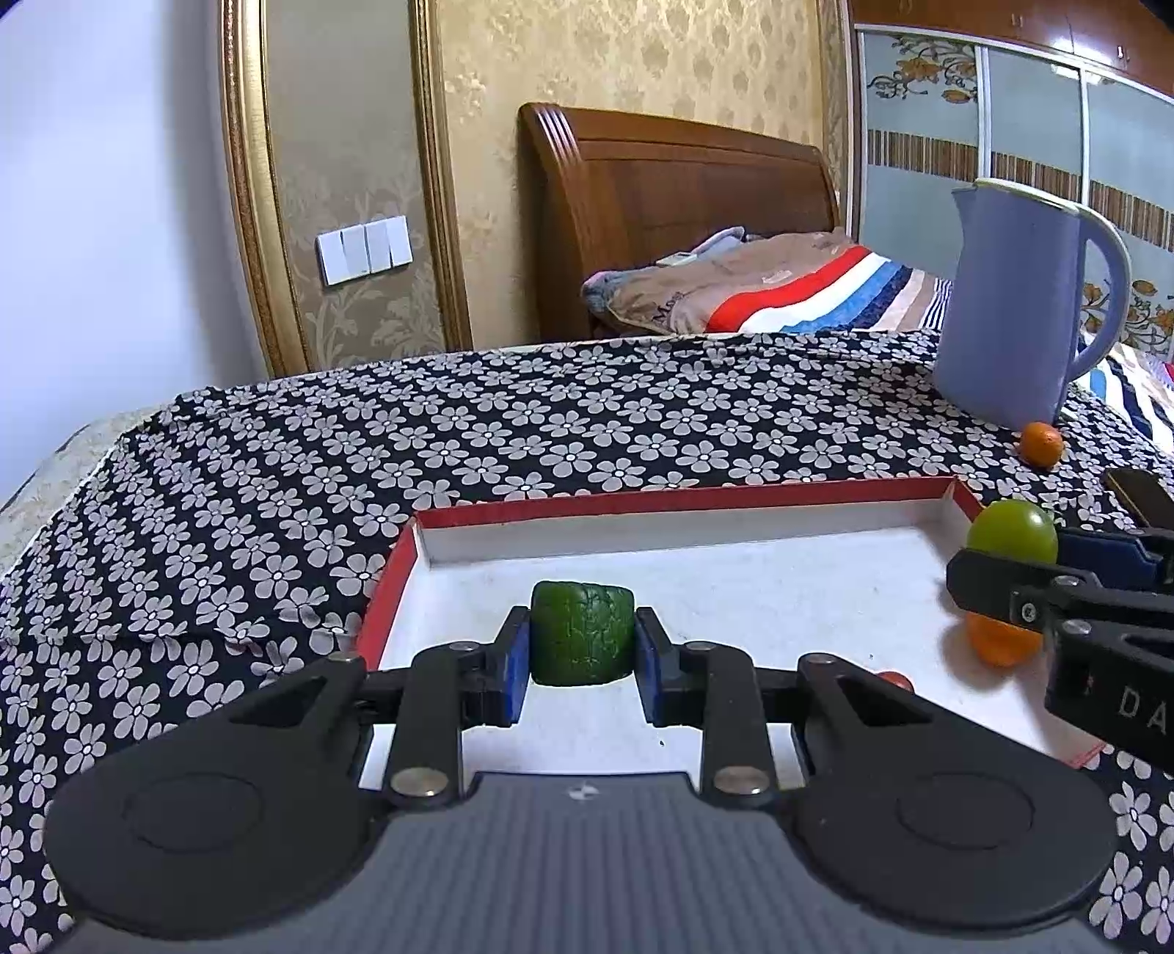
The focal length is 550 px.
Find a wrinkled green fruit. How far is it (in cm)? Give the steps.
Position in the image: (580, 624)
Edges: (582, 583), (582, 685)
Size in the image = 685 - 583 = 102 px
Physical size ≈ 2.8 cm
Depth = focal length * physical size / size in the image = 550 * 2.8 / 102 = 15.1 cm
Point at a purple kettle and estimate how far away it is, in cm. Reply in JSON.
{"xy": [1009, 359], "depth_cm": 38.9}
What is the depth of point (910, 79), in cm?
215.0
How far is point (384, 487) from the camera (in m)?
0.368
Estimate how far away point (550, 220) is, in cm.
109.8
